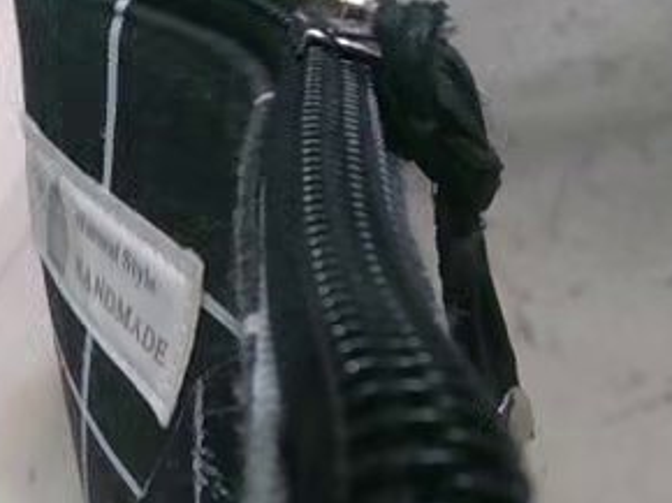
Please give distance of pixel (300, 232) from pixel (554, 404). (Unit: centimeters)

11.3 centimeters.

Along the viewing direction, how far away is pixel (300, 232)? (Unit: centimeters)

7.3 centimeters.

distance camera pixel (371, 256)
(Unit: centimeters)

7.1 centimeters.

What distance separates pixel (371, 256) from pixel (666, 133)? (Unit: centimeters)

16.4 centimeters.

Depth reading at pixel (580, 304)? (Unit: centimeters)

18.9 centimeters.

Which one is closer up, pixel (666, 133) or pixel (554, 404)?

Pixel (554, 404).

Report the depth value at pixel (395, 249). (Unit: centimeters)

7.2 centimeters.

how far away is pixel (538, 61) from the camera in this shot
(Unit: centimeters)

25.7 centimeters.

